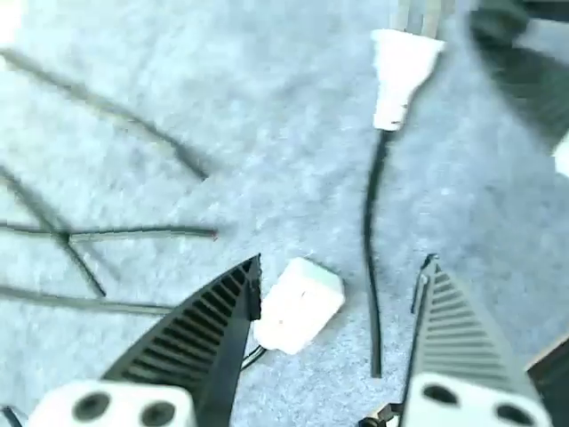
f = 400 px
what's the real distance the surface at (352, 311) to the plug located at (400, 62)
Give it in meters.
0.131 m

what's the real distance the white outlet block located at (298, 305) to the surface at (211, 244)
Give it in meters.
0.054 m

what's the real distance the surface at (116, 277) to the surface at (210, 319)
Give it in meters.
0.137 m

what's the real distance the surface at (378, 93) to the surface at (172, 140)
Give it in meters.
0.093 m

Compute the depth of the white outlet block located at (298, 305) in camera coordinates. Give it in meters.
0.201 m

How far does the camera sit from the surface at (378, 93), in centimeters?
17.1 cm

